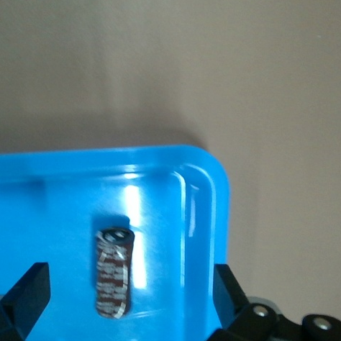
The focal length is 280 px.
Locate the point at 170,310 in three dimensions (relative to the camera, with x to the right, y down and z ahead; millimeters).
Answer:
(0, 125, 246)

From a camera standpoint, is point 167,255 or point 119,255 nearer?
point 119,255

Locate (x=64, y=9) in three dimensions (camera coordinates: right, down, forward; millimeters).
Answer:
(-68, -103, 174)

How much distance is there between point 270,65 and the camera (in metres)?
0.22

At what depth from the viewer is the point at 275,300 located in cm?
27.7

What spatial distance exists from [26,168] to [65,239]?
0.232ft

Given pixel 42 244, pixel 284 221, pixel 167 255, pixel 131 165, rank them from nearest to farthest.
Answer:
pixel 131 165 < pixel 42 244 < pixel 167 255 < pixel 284 221

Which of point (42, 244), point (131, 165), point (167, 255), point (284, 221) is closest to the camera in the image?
point (131, 165)

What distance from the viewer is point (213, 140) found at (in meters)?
0.22

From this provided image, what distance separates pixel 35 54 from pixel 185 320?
9.58 inches

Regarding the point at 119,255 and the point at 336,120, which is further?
the point at 336,120

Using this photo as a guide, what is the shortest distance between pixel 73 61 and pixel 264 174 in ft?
0.57

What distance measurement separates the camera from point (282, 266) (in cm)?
26.9

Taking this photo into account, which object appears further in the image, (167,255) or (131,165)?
(167,255)

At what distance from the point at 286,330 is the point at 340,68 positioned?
8.47 inches

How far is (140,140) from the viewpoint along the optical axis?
207 mm

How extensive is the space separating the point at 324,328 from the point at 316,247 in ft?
0.65

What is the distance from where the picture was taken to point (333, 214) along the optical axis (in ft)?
0.88

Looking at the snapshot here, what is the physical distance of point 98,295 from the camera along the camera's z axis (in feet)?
0.64

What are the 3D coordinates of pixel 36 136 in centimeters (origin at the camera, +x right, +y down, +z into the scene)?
(-9.3, -2.3, 18.7)

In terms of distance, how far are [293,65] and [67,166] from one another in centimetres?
18.6

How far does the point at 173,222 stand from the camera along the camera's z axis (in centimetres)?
22.7

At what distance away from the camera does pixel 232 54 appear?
21.0cm
